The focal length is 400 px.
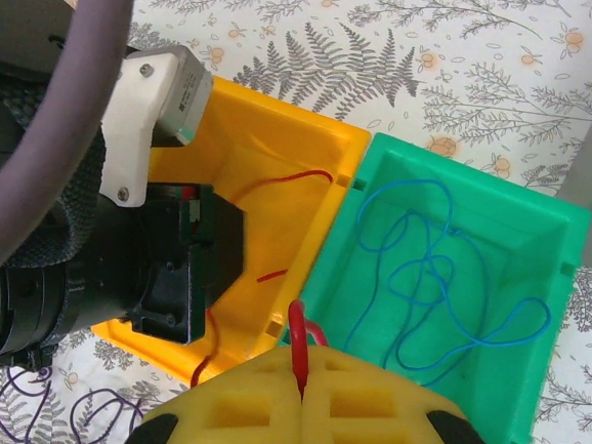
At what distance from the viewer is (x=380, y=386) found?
7.2 centimetres

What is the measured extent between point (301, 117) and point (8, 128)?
19.7 cm

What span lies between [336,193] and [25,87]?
0.181 m

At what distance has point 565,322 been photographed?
0.856ft

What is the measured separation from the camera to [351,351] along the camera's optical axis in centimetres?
26.7

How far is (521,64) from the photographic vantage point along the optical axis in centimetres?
31.9

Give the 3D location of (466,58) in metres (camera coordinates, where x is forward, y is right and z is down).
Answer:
(0.326, 0.141, -0.135)

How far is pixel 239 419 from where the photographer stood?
74 millimetres

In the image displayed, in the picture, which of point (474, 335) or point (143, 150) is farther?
point (474, 335)

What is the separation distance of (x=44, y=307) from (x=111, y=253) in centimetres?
2.9

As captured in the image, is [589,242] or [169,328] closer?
[169,328]

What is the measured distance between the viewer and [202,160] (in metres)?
0.297

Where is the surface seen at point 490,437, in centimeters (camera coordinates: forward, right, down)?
(19.8, 9.6, 10.7)

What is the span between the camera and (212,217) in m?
0.180

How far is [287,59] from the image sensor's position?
1.132 feet

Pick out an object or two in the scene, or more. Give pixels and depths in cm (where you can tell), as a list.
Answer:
- yellow bin [272, 132]: 28.1 cm
- green bin [539, 235]: 23.7 cm
- blue cable [447, 276]

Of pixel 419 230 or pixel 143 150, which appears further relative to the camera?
pixel 419 230

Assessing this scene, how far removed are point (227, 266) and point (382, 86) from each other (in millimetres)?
211
